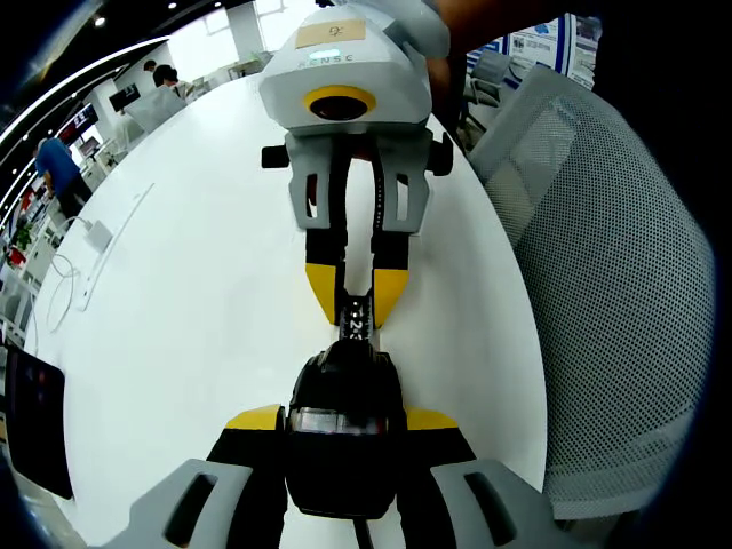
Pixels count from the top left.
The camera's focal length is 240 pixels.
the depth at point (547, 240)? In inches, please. Approximately 7.4 inches
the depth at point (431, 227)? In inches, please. Approximately 8.8 inches
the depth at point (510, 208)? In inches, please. Approximately 9.5 inches
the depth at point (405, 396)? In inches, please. Approximately 6.0 inches
